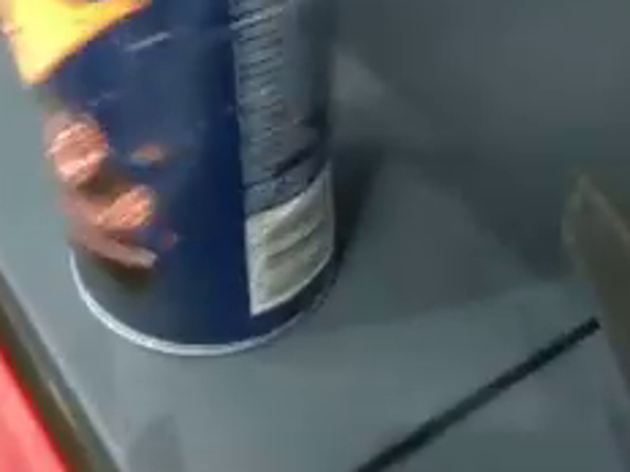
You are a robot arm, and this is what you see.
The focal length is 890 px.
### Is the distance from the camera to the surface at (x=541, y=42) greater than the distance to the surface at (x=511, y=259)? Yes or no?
yes

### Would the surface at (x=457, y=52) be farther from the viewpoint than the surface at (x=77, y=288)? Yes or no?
yes

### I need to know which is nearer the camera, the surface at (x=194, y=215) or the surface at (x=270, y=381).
the surface at (x=194, y=215)

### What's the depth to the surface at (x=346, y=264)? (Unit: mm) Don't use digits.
two hundred thirty-nine millimetres

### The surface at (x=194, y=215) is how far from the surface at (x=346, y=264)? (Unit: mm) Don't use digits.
seventy-one millimetres

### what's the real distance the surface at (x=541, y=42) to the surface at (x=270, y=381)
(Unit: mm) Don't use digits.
one hundred fifty-five millimetres

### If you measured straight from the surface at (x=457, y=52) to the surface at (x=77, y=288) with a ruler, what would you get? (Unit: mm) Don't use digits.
one hundred forty-seven millimetres

